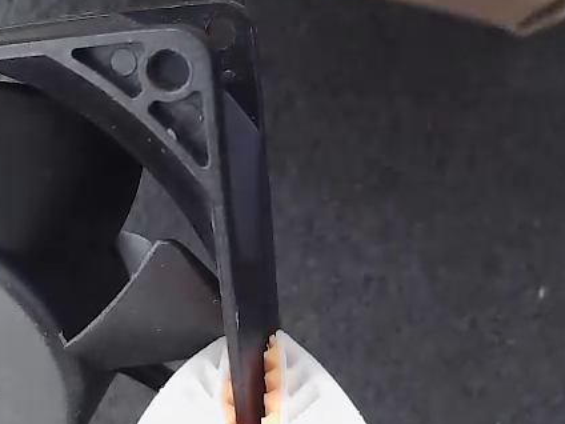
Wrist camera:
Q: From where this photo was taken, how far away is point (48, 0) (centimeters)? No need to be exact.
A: 21 centimeters
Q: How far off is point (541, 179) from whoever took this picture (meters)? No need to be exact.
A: 0.19 meters
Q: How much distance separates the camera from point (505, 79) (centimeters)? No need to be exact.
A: 19 centimeters
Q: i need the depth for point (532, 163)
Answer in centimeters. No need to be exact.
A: 19 centimeters
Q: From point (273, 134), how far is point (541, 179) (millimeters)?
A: 77 millimeters
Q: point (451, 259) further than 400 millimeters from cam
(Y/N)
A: N
